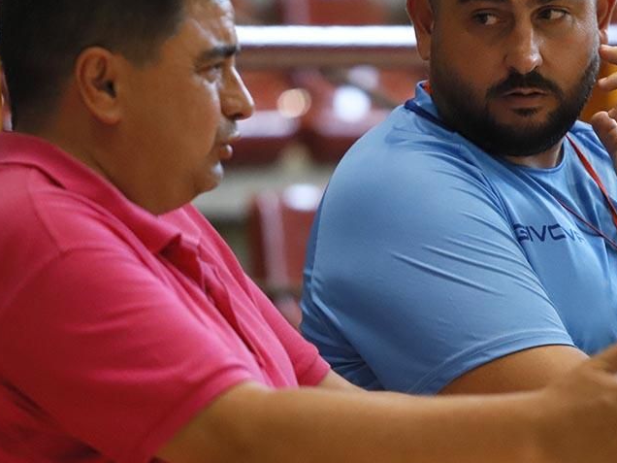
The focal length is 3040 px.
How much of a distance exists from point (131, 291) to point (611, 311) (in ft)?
3.53

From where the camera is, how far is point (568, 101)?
3.26 metres

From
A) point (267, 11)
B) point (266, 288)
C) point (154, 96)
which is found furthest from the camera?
point (267, 11)

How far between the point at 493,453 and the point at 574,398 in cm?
7

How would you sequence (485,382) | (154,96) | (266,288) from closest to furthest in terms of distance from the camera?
(154,96) < (485,382) < (266,288)

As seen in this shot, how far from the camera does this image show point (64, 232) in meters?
2.25

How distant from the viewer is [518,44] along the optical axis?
10.4ft

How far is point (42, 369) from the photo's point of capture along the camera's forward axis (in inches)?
86.9

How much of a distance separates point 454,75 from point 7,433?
3.49ft

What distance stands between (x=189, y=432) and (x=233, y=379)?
50 mm

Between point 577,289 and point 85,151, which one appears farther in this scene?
point 577,289

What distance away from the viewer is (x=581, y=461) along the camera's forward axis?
2132mm

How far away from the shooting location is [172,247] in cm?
251

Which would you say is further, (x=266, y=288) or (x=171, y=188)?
(x=266, y=288)

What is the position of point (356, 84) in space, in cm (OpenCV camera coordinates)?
(10, -32, 657)

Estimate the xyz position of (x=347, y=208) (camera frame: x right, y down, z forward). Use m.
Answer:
(0.04, -0.02, 3.12)

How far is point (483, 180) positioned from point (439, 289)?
0.30 meters

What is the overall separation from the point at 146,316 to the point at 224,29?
0.37 metres

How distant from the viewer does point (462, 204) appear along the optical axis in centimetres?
308

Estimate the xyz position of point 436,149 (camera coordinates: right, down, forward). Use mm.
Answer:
(135, -86, 3215)

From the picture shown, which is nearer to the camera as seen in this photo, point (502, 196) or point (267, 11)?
point (502, 196)

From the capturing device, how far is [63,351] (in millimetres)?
2187

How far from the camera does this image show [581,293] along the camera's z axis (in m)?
3.17
